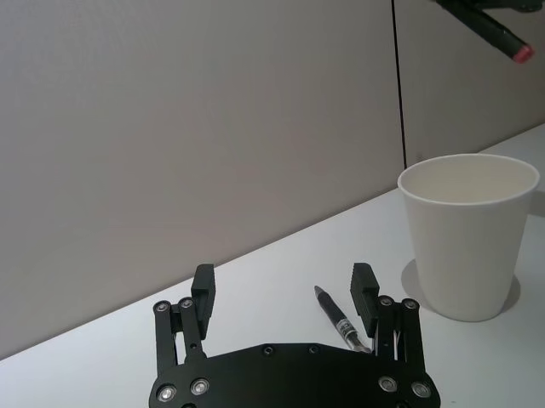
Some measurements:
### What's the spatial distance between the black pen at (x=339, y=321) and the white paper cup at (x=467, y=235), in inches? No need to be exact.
Estimated: 5 inches.

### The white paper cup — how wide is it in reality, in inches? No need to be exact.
Roughly 3 inches.

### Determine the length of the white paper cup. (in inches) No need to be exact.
Around 5 inches, longest side.

